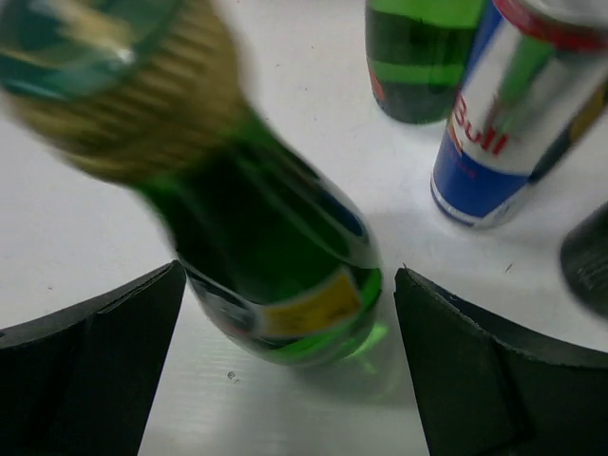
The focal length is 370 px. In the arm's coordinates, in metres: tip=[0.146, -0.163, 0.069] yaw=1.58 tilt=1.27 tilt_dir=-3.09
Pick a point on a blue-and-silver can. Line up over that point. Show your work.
Blue-and-silver can: pixel (533, 94)
Spot straight below the gripper: (311, 305)
Error right in the image: about 0.085 m
Error up in the image: about 0.043 m
Image right, in the arm's axes = (cos(yaw), sin(yaw)) = (cos(1.58), sin(1.58)) = (-0.009, 1.000)
Image up, in the arm's axes = (-sin(yaw), cos(yaw)) = (-1.000, -0.009)
Move = error right * image right + error up * image up = 0.085 * (-0.009, 1.000) + 0.043 * (-1.000, -0.009) = (-0.044, 0.085) m
New position = tip + move = (0.146, -0.163) + (-0.044, 0.085) = (0.102, -0.078) m
Distance to move = sqrt((-0.044)^2 + 0.085^2) = 0.096 m
Lined up to begin with (within 0.02 m)? 0.096 >= 0.02, so no
